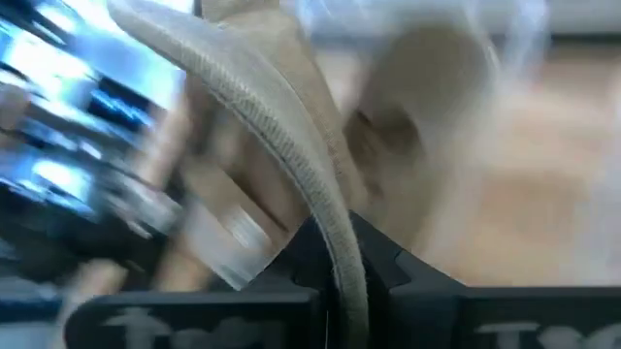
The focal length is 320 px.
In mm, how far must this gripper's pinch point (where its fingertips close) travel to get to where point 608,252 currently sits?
262

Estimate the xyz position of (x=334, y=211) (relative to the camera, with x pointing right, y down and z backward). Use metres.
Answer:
(0.005, 0.008, -0.068)

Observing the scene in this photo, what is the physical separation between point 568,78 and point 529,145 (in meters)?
0.072

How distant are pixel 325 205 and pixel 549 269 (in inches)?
10.92

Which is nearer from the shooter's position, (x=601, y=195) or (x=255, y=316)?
(x=255, y=316)

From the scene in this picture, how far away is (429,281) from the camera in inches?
2.37

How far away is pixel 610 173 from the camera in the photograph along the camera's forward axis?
0.254 metres

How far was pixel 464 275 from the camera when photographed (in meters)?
0.273

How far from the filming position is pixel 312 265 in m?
0.068

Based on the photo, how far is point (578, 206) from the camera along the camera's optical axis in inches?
10.14

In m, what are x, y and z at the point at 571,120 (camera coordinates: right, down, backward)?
(0.233, -0.048, -0.276)

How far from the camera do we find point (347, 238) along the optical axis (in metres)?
0.068

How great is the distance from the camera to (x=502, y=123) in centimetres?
30.1

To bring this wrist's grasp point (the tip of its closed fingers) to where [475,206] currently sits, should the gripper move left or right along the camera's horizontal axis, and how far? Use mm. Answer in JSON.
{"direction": "right", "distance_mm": 143}

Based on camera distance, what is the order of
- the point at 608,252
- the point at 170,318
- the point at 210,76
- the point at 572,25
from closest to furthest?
the point at 170,318, the point at 210,76, the point at 608,252, the point at 572,25

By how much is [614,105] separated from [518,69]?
8.1 centimetres

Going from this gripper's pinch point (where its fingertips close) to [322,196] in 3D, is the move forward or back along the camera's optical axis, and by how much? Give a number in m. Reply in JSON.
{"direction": "back", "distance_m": 0.043}

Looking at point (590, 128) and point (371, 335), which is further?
point (590, 128)

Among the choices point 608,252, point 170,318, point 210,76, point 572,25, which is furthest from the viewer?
point 572,25

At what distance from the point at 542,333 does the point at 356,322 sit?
4.1 cm

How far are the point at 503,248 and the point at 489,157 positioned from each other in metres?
0.085

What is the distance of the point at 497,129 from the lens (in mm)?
302

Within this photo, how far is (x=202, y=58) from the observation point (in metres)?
0.062

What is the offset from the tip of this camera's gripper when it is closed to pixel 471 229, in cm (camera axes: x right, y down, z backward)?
(13.6, 3.1, -17.4)

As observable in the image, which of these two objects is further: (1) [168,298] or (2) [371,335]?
(2) [371,335]

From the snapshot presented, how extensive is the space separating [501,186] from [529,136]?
0.054 m

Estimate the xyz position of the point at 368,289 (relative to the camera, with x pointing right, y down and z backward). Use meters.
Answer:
(0.013, 0.025, -0.069)
